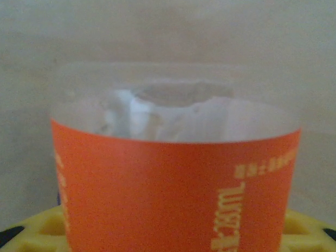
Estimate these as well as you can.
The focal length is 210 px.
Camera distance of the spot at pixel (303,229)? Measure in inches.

Depth: 2.4in.

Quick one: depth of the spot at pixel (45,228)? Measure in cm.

Depth: 6.3cm.

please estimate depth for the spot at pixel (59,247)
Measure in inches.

Its depth is about 2.2in.

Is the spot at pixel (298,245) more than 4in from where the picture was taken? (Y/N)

N.

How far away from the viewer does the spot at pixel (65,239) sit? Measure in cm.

About 5.8cm from the camera.

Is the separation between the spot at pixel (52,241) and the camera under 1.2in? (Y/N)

N.

